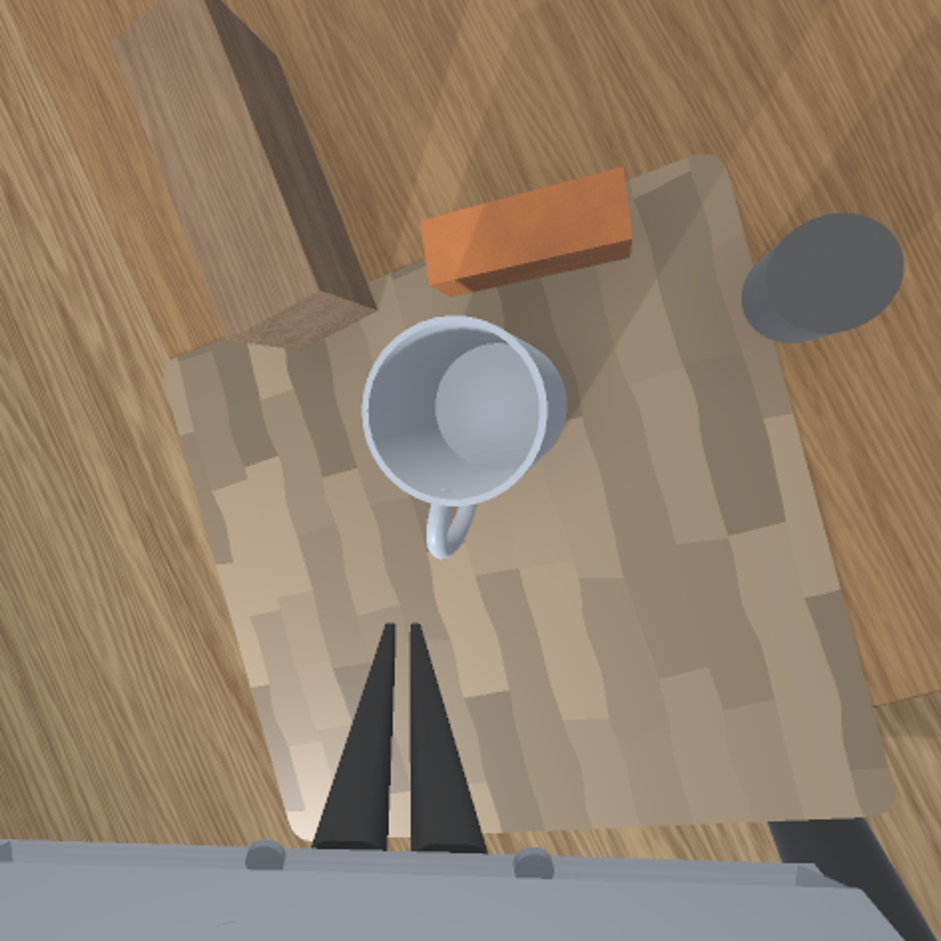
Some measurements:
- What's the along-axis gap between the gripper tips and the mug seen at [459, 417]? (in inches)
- Around 8.6 in.
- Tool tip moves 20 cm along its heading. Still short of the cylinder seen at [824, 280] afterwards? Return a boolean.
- False
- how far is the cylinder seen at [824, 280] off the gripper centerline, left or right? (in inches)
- Right 6.9 in.
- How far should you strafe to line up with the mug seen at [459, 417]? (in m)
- Right 0.032 m.
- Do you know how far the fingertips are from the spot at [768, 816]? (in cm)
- Around 30.8 cm.
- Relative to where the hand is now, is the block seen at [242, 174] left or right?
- Left.
